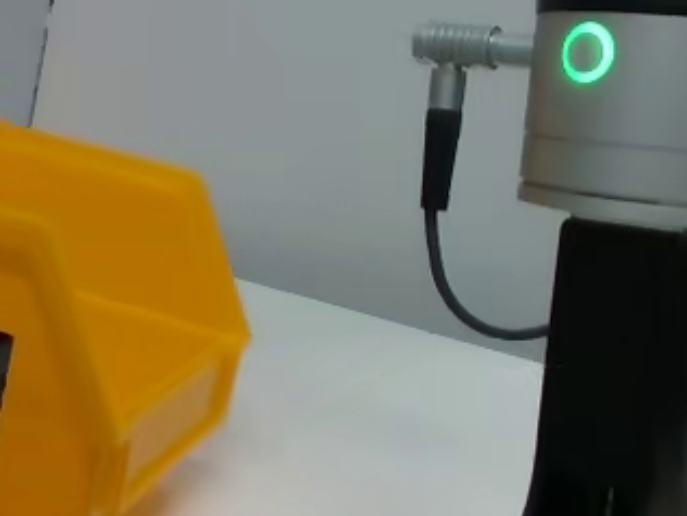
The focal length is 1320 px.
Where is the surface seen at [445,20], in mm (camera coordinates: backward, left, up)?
(-907, -70, 164)

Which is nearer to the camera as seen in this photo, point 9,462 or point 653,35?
point 653,35

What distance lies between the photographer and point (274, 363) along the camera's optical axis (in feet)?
2.361

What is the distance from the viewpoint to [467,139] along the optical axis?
36.52 inches

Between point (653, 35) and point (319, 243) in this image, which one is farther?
point (319, 243)

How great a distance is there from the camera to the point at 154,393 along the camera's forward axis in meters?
0.460

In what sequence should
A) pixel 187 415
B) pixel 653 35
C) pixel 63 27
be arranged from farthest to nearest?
pixel 63 27, pixel 187 415, pixel 653 35

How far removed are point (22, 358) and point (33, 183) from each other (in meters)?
0.143

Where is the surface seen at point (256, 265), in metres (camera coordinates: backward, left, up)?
(-0.953, 0.063, -0.006)

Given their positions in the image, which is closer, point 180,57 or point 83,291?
point 83,291

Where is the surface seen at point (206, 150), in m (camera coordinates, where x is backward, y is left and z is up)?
(-0.934, 0.097, 0.076)

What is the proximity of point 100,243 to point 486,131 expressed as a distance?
439 mm

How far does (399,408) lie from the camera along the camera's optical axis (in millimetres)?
693

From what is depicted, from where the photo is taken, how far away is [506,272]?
949 mm

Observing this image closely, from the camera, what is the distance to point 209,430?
0.522 m

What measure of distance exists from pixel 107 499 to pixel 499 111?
0.554m

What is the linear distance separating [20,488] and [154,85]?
0.530 meters

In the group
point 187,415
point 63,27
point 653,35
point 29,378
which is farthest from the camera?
point 63,27

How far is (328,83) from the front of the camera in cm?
92.0

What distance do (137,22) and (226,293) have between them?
1.389 ft

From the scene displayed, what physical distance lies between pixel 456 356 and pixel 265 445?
0.732 ft

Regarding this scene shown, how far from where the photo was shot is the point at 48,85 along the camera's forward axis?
36.39 inches

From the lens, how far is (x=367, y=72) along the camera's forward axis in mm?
917
